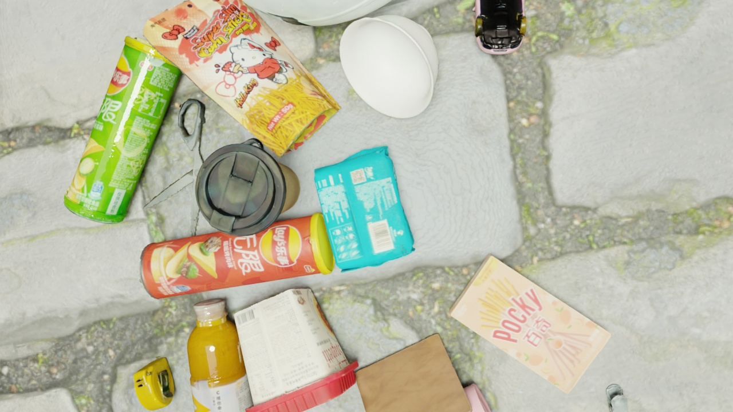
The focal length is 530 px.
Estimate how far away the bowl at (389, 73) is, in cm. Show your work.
Edge pixels: (391, 15), (391, 117)
Actual size across the line of sight ≈ 11.1 cm
Size in the image = 117 − 15 = 102 px
Depth = focal length × actual size ÷ size in the image = 530 × 11.1 ÷ 102 = 57.7 cm
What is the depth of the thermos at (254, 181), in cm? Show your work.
Edge pixels: (274, 158), (209, 224)
Actual size across the line of sight ≈ 10.0 cm
Size in the image = √((274 − 209)² + (224 − 158)²) = 93 px
Depth = focal length × actual size ÷ size in the image = 530 × 10.0 ÷ 93 = 57.0 cm
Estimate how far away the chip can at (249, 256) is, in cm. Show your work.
Edge pixels: (140, 276), (329, 241)
Actual size across the line of sight ≈ 22.4 cm
Size in the image = √((329 − 140)² + (276 − 241)²) = 192 px
Depth = focal length × actual size ÷ size in the image = 530 × 22.4 ÷ 192 = 61.8 cm
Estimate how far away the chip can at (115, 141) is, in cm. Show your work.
Edge pixels: (153, 47), (86, 218)
Actual size across the line of sight ≈ 22.0 cm
Size in the image = √((153 − 86)² + (218 − 47)²) = 184 px
Depth = focal length × actual size ÷ size in the image = 530 × 22.0 ÷ 184 = 63.4 cm
